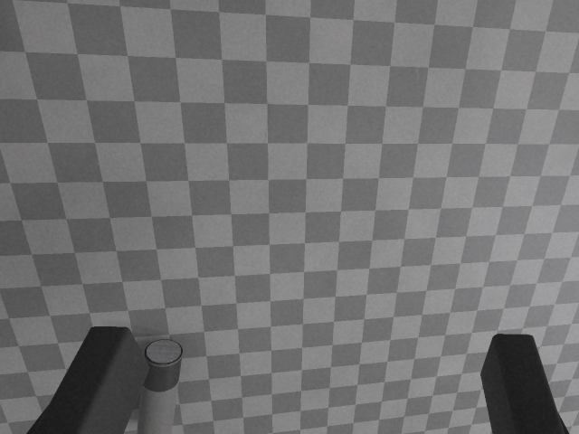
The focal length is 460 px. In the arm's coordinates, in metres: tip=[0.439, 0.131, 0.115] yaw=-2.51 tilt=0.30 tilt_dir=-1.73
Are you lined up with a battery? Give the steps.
Battery: pixel (159, 387)
Where the gripper would land: (286, 194)
Offset right in the image ≈ -0.056 m
Offset up in the image ≈ -0.073 m
Image right, in the arm's axes = (cos(yaw), sin(yaw)) = (cos(-2.51), sin(-2.51)) = (-0.807, -0.590)
Image up, in the arm's axes = (-sin(yaw), cos(yaw)) = (0.590, -0.807)
Move = offset right · image right + offset up · image up = -0.056 · (-0.807, -0.590) + (-0.073) · (0.590, -0.807) = (0.002, 0.092) m
New position = tip + move = (0.439, 0.131) + (0.002, 0.092) = (0.441, 0.223) m
Distance to move = √(0.002² + 0.092²) = 0.092 m
Lined up (within 0.02 m)? 0.092 ≥ 0.02, so no
